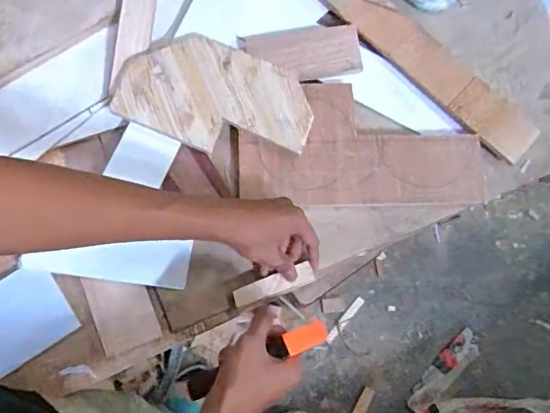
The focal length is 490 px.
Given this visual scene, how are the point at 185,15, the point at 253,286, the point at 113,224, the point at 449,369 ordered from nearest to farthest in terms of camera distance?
the point at 113,224 → the point at 253,286 → the point at 185,15 → the point at 449,369

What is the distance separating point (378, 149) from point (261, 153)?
5.80 inches

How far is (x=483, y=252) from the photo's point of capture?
1.398 metres

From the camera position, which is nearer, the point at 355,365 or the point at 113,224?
the point at 113,224

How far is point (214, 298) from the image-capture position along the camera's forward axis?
23.53 inches

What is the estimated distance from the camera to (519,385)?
4.212ft

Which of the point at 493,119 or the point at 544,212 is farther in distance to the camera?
the point at 544,212

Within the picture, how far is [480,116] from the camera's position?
0.609 m

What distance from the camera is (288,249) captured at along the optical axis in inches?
23.13

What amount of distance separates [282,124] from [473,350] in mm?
1030

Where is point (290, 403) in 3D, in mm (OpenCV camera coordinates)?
(43, 534, 1317)

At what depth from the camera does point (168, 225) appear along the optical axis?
17.73 inches

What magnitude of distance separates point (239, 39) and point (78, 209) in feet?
1.189

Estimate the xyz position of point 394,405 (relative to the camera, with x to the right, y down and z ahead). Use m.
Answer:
(0.324, 0.539, 1.311)

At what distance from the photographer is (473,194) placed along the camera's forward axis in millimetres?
596

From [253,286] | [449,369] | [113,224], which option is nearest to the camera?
[113,224]

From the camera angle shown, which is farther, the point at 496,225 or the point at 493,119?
the point at 496,225

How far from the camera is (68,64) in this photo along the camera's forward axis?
64.3cm

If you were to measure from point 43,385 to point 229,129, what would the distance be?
38.0 centimetres

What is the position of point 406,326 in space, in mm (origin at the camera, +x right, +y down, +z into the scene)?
(372, 338, 1369)

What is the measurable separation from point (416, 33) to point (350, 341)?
3.100ft

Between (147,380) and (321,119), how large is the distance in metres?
0.820

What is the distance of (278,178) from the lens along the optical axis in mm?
610
